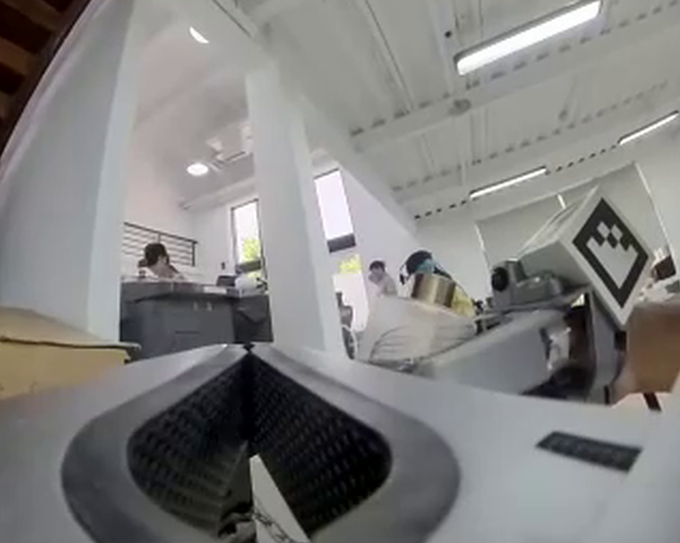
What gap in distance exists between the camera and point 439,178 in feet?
15.595

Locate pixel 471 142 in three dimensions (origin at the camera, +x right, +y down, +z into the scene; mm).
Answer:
(1763, -1558, 3992)

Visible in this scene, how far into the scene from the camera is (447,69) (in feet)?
7.220

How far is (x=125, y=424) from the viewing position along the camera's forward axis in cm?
6.5

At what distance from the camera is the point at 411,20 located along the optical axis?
1889 mm

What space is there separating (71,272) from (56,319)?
0.485ft

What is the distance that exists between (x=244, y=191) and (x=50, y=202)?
3.462 meters

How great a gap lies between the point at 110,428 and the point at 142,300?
110.2 centimetres

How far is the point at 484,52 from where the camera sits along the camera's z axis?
6.213 feet

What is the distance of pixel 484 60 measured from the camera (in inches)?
78.35

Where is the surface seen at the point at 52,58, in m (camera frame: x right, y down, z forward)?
(-1.724, -1.233, 1.151)

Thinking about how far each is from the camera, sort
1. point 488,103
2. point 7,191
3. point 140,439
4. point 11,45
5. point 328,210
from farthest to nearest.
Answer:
1. point 328,210
2. point 488,103
3. point 7,191
4. point 11,45
5. point 140,439

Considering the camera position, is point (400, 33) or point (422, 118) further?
point (422, 118)

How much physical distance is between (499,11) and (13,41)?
3.278m

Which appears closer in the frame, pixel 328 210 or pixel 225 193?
pixel 225 193

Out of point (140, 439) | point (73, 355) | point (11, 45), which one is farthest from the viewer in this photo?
point (11, 45)

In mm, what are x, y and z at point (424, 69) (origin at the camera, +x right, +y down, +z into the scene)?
(809, -1643, 2444)

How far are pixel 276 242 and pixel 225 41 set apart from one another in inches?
46.76

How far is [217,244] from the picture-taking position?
175.56 inches

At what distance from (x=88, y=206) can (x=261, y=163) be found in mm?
1020

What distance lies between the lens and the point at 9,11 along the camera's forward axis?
639mm

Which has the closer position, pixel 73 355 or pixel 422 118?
pixel 73 355

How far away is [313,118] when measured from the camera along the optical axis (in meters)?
2.344
